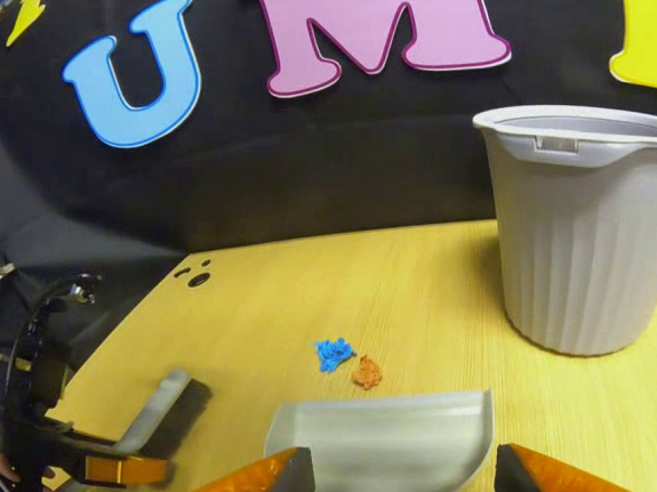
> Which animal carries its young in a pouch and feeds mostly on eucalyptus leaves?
The koala carries its young in a pouch and eats mostly eucalyptus leaves.
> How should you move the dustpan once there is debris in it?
Keep it level with its open edge tilted slightly up so that nothing slides out on the way.
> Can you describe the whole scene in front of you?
A light wooden tabletop holds a grey bin on the right, with a small blue scrap and a small orange scrap near the middle. A pale scoop sits at the bottom between orange-tipped gripper fingers, and another gripper is at the lower left. Behind the table is a black backdrop with large colorful letters on it.
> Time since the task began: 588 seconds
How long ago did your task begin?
588 seconds ago
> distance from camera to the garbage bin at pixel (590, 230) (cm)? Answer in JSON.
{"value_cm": 21.6}
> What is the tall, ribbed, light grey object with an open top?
It is a plastic bin, the kind used for trash.
